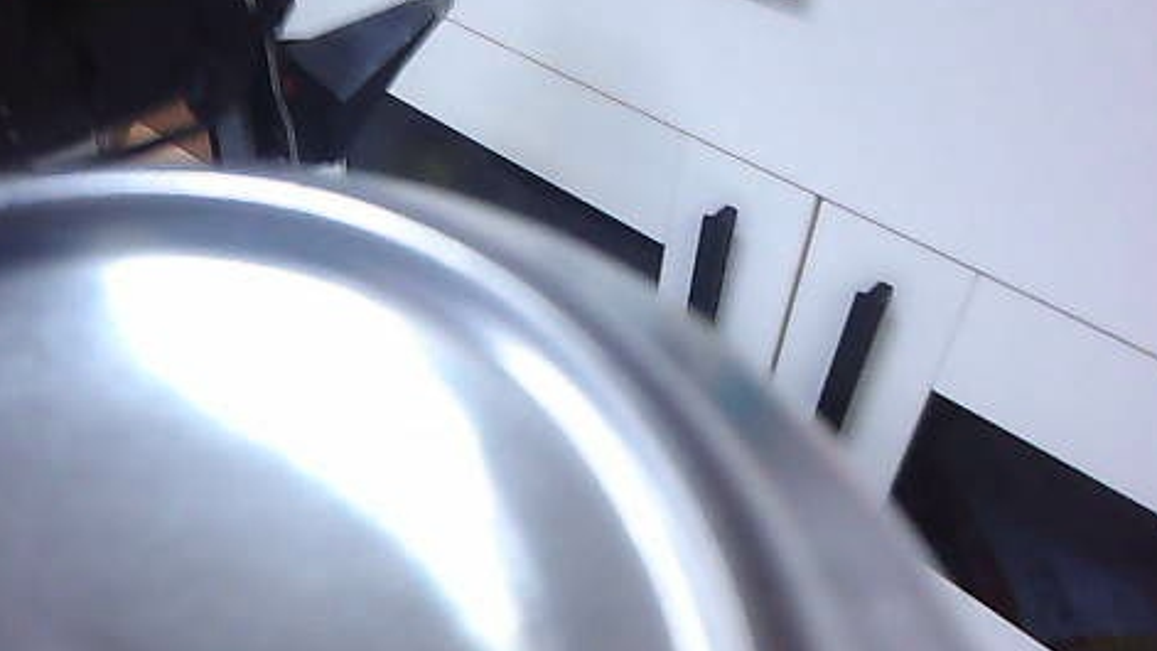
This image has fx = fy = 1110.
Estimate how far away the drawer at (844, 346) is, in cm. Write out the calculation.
Real size ~ 6.7 cm
Edges: (788, 323), (932, 382)
Size in the image = sqrt((932 - 788)**2 + (382 - 323)**2) = 156 px
Distance from the camera = focal length * real size / size in the image = 1110 * 6.7 / 156 = 47.7 cm
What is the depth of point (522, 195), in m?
0.64
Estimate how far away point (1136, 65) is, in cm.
36.3
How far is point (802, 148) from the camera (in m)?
0.48
